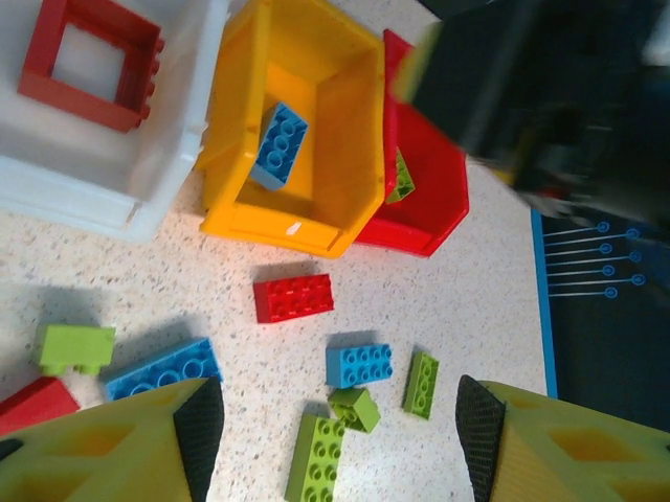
The estimated width of the red brick at pixel (x=294, y=297) is 3.2 cm.
The loose blue brick at pixel (x=359, y=365) lies at a distance from the long green brick at pixel (x=319, y=471) of about 8.8 cm.
The estimated width of the loose blue brick at pixel (x=359, y=365) is 3.3 cm.
